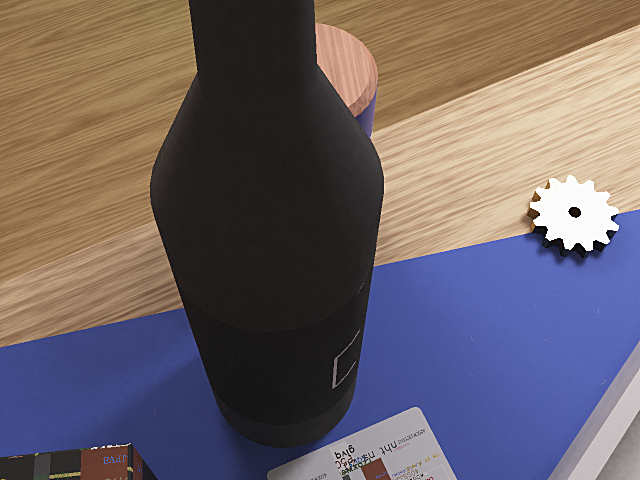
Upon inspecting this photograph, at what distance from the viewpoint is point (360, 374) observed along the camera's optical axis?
1.376 ft

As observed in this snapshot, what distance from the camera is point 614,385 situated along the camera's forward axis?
395 millimetres

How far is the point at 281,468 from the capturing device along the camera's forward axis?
394mm

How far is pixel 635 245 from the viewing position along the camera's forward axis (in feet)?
1.51

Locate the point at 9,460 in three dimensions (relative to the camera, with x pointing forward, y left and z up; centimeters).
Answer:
(22.5, 8.9, -6.3)

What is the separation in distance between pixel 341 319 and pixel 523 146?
10.16 inches

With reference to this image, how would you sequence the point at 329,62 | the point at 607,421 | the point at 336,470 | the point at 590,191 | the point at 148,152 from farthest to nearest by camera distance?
the point at 148,152 > the point at 590,191 > the point at 336,470 > the point at 329,62 > the point at 607,421

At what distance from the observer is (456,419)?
1.338ft

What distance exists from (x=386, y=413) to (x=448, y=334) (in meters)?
0.06

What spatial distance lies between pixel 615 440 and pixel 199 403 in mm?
203

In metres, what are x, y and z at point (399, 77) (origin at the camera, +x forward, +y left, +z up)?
(1.418, -0.143, 0.292)

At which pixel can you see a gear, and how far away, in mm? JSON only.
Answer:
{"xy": [566, 227], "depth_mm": 454}

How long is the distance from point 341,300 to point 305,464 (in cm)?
15.7

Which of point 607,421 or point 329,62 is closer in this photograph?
point 607,421

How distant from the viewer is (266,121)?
204 millimetres

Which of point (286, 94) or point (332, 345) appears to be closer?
point (286, 94)

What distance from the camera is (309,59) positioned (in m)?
0.20

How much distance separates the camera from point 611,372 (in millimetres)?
421
